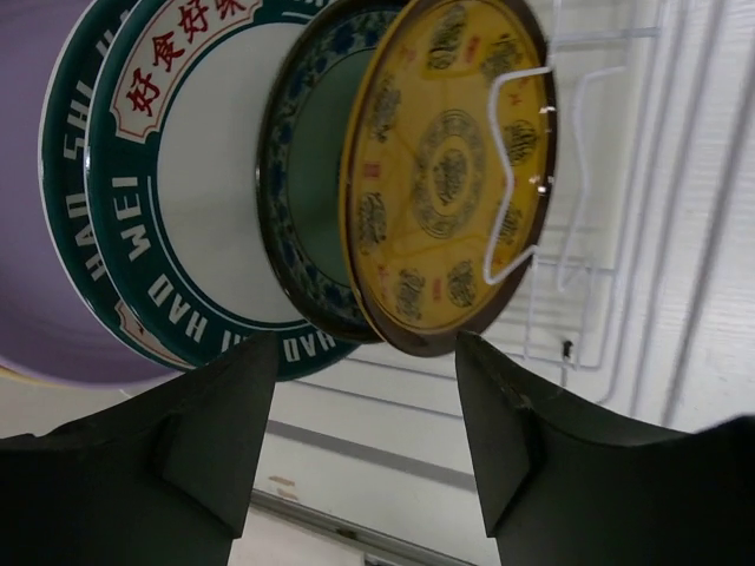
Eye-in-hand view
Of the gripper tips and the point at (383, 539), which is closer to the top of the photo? the gripper tips
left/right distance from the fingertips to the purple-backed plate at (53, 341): 14.0 cm to the left
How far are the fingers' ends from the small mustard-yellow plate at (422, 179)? 7.6 cm
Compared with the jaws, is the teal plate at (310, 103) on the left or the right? left
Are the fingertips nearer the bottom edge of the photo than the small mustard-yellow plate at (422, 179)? yes
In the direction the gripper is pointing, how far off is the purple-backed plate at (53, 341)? 2.9 cm
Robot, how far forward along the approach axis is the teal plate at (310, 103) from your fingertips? 8.3 cm
